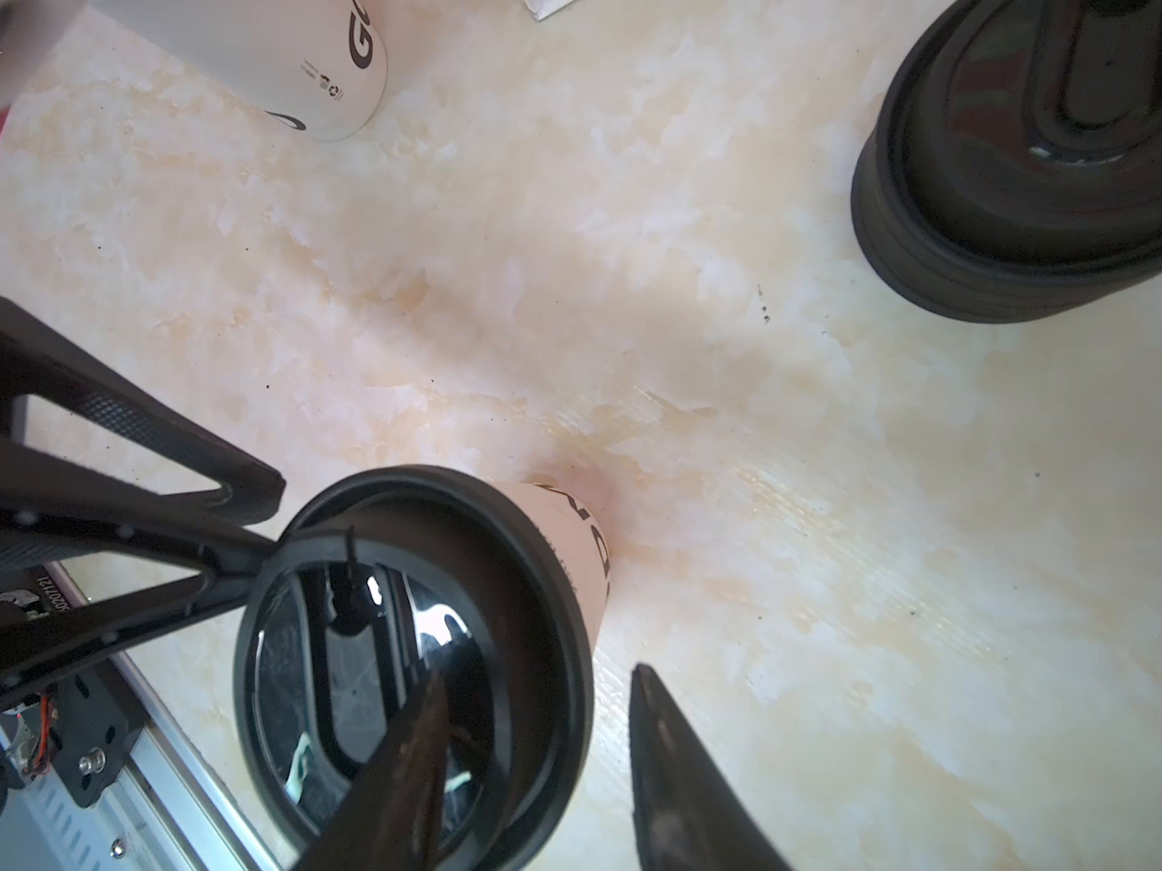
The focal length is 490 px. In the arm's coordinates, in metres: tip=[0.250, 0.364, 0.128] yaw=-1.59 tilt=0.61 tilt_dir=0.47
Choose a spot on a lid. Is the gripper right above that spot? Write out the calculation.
Lid: at (512, 574)
Spot straight below the gripper: (534, 699)
Gap right in the picture: about -0.005 m
Gap up in the picture: about 0.022 m
Picture right, in the arm's axes = (cos(yaw), sin(yaw)) = (cos(-1.59), sin(-1.59)) = (-0.019, -1.000)
Picture up, in the arm's axes = (-sin(yaw), cos(yaw)) = (1.000, -0.019)
Move = gap right * picture right + gap up * picture up = -0.005 * (-0.019, -1.000) + 0.022 * (1.000, -0.019) = (0.022, 0.005) m
New position = tip + move = (0.250, 0.364) + (0.022, 0.005) = (0.272, 0.369) m
Length of the move = sqrt(0.022^2 + 0.005^2) = 0.023 m
Lined up (within 0.02 m)? 0.023 >= 0.02, so no
